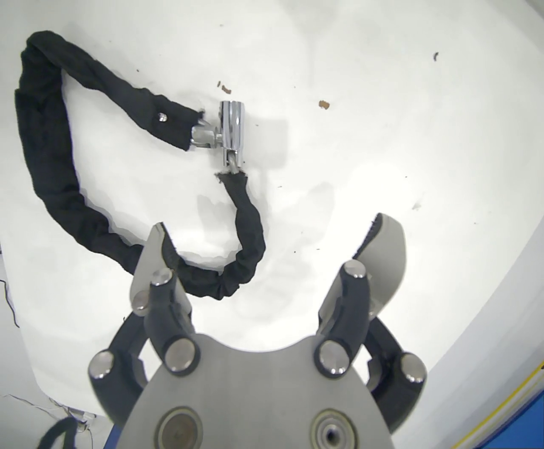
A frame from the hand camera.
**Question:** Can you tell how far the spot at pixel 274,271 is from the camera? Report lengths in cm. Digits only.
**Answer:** 21.6

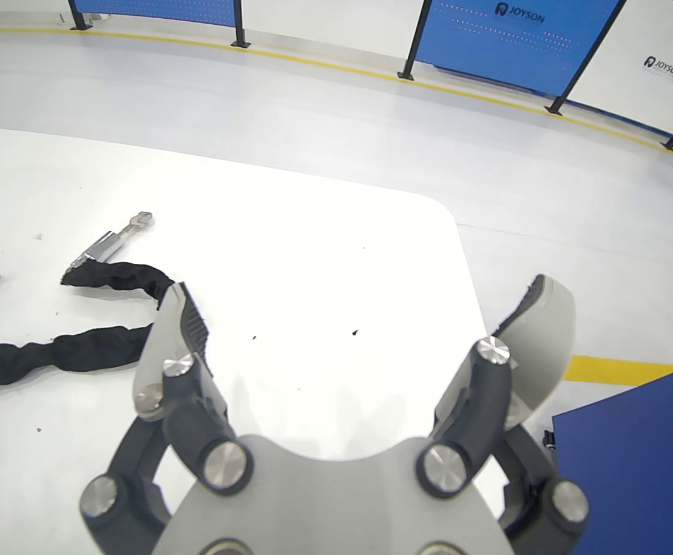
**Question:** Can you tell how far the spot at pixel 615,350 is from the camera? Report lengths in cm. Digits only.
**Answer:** 111.0

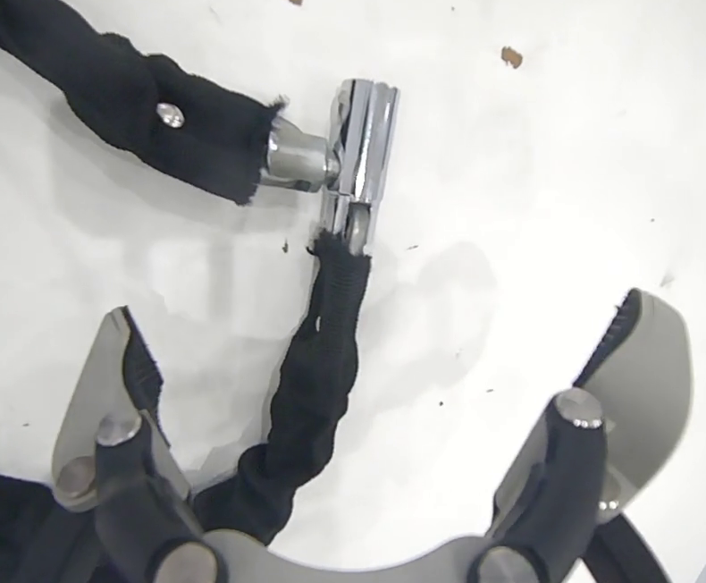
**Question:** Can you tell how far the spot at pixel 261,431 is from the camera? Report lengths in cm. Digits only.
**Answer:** 16.0

